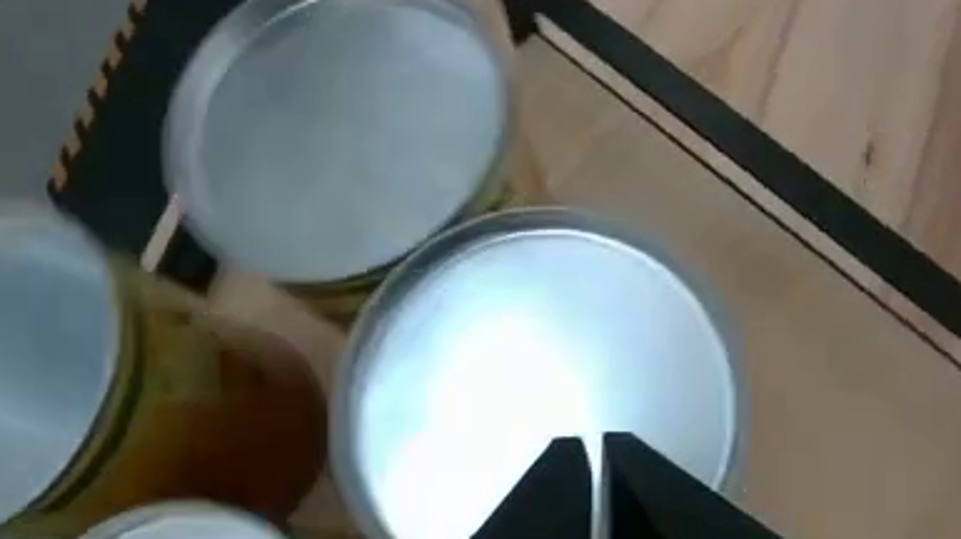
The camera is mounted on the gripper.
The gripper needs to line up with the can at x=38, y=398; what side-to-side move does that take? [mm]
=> left by 100 mm
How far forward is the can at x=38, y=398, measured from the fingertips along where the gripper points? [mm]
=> 41 mm
